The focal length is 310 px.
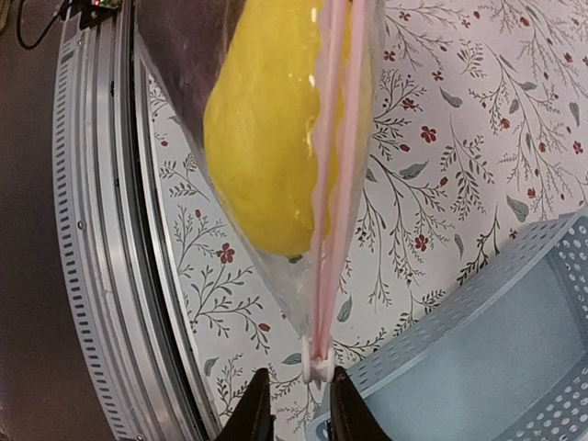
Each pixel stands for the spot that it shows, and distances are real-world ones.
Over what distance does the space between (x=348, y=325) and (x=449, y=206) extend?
14.7 centimetres

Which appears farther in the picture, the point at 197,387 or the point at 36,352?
the point at 36,352

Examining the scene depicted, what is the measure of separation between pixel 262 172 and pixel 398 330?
0.242 metres

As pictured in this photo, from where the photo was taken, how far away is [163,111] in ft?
1.025

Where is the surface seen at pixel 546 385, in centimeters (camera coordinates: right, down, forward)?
(28.6, 19.0, 24.2)

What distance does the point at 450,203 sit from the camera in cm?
27.2

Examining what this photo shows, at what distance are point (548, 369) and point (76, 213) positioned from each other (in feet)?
1.920

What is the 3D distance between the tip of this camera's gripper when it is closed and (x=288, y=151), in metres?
0.072

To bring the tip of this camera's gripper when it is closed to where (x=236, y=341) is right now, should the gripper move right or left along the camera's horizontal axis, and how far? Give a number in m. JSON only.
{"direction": "left", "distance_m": 0.059}

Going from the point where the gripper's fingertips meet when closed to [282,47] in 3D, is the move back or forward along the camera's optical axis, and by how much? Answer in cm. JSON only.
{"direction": "back", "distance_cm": 2.0}

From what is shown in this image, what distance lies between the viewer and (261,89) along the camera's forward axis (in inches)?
3.17

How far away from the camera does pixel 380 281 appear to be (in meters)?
0.277

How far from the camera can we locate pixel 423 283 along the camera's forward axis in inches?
10.70

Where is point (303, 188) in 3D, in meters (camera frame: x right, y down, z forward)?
(0.002, -0.008, 0.087)

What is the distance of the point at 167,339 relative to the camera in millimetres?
304

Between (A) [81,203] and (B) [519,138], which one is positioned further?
(A) [81,203]

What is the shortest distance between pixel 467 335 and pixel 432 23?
335mm

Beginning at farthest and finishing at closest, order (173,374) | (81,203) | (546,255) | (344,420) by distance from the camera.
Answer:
(81,203) > (173,374) > (546,255) > (344,420)

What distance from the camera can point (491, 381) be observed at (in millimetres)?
254

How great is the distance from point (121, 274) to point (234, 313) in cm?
13.8

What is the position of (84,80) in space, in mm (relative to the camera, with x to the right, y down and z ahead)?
(-286, -188, 331)

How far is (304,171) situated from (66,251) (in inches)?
14.83

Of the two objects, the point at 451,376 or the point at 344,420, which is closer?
the point at 344,420

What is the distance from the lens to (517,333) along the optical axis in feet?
0.833

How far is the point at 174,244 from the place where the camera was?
0.990ft

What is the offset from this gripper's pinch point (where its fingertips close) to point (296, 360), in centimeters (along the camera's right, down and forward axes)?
(0.0, 8.4, 18.9)

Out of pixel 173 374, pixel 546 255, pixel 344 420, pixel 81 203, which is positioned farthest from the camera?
pixel 81 203
